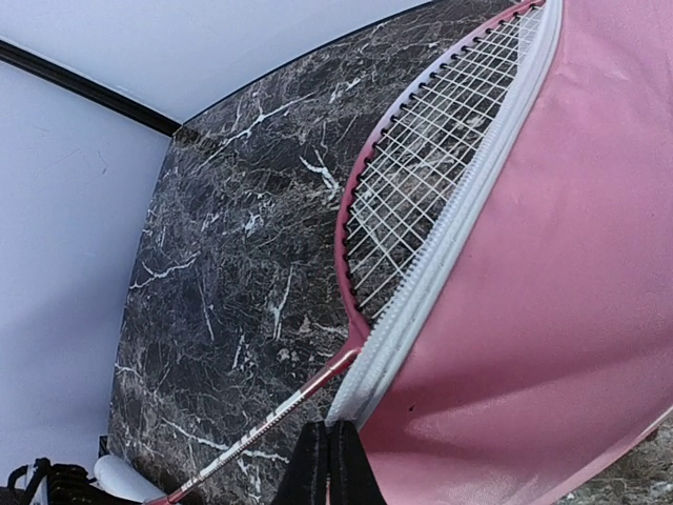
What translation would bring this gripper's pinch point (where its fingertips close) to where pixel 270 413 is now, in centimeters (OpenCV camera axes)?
(-5.2, 9.7, 21.6)

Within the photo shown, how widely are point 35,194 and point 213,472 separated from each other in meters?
0.610

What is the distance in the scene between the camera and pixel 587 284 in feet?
0.535

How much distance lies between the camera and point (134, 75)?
0.574 meters

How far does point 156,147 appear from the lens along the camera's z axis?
2.440 ft

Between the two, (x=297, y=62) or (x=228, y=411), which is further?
(x=297, y=62)

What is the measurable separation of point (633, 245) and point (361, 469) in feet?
0.631

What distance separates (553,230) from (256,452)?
31.3cm

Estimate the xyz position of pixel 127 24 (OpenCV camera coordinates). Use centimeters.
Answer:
(-31.7, -36.3, 43.4)

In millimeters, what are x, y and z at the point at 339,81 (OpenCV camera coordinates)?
(14, -192, 374)

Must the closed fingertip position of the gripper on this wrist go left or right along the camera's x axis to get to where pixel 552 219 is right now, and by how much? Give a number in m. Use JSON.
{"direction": "right", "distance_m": 0.127}

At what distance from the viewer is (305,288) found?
321 mm

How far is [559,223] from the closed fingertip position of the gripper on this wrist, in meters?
0.168

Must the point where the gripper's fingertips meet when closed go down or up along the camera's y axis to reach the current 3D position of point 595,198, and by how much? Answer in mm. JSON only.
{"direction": "up", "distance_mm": 84}

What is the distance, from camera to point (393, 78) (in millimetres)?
320

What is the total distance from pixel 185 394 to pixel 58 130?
591mm

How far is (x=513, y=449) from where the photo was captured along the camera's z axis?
163mm

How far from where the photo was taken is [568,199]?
174mm

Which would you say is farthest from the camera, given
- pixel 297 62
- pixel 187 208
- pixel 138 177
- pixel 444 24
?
pixel 138 177

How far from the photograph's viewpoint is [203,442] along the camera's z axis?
36.5 cm

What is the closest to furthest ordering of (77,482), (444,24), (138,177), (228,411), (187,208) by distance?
(77,482)
(444,24)
(228,411)
(187,208)
(138,177)

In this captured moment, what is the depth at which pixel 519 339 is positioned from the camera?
175 millimetres

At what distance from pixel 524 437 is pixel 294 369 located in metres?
0.198

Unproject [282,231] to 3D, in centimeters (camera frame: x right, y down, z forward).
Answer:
(-4.5, -2.2, 36.5)

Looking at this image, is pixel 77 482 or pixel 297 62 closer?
pixel 77 482

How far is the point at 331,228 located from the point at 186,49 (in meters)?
0.424

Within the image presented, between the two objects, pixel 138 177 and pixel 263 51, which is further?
pixel 138 177
